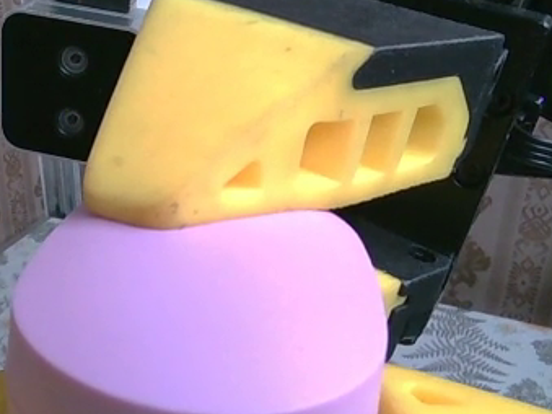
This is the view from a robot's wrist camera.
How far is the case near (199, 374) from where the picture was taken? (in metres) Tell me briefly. In this image, the depth of the case near (199, 374) is roughly 0.06 metres.
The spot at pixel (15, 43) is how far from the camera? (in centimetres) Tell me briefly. From where the picture was taken, the spot at pixel (15, 43) is about 16 centimetres away.
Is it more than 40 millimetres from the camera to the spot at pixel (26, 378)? Yes.
